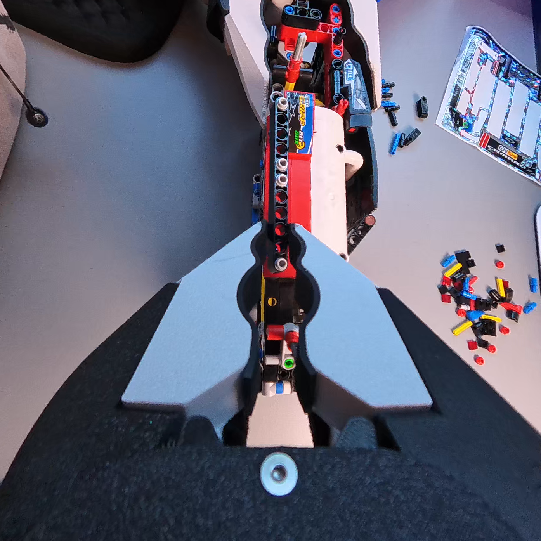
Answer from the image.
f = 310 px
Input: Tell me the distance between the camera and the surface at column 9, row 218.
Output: That's 235 mm.
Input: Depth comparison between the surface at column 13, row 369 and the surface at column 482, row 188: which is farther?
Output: The surface at column 482, row 188, it's more distant.
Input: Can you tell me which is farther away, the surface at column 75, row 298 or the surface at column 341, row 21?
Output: The more distant is the surface at column 75, row 298.
